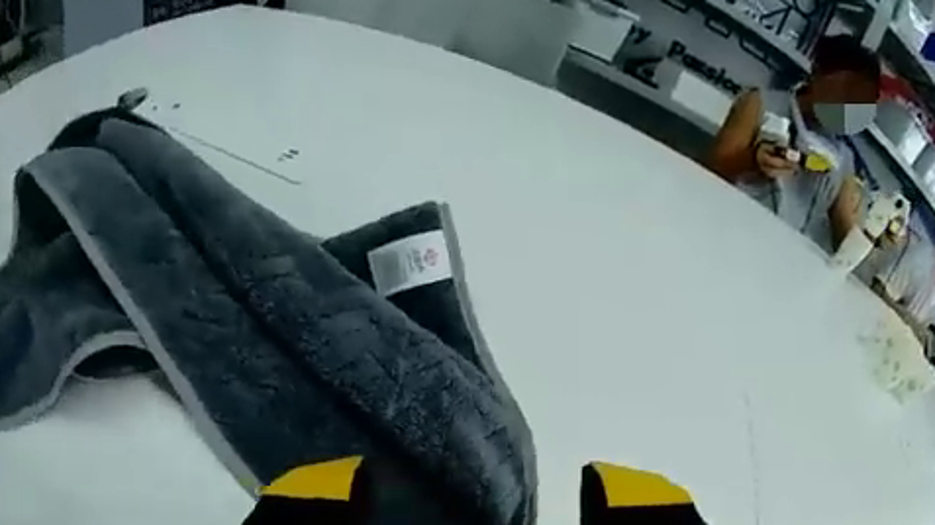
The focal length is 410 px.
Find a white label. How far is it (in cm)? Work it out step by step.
Location: (410, 263)
Opposite edges: (371, 273), (448, 251)
Apparent size = √((448 - 371)² + (273 - 251)²) = 80 px
Real size ≈ 5.0 cm
Distance from the camera = focal length · real size / apparent size = 410 · 5.0 / 80 = 25.6 cm
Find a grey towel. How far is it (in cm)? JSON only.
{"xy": [142, 263], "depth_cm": 17.9}
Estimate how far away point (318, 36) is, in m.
0.674
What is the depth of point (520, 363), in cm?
27.2
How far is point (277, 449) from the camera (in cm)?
17.4
